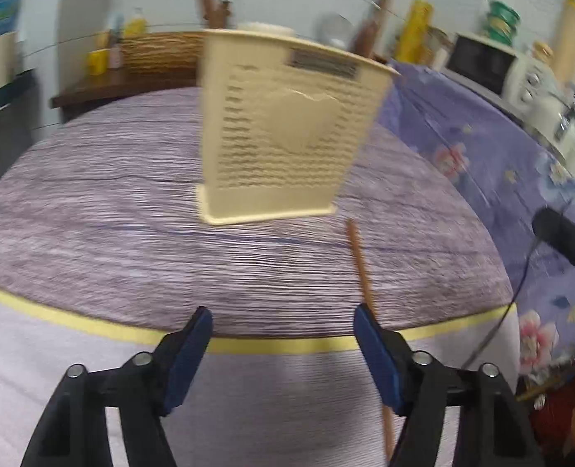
Give me the depth of the surface at (92, 236). Give it in centimetres. 17.0 cm from the camera.
Depth to the surface at (375, 310), please. Give it in centimetres. Roughly 18.3 cm from the viewpoint.
The surface at (411, 115) and the surface at (319, 284): which one is nearer to the camera? the surface at (319, 284)
How far away from the viewer does the surface at (472, 136) sit, in centimetres? It's 56.4 cm away.
Calculate the distance from the surface at (451, 98) to the surface at (472, 136). Give it in centimetres. It's about 18.2 cm.
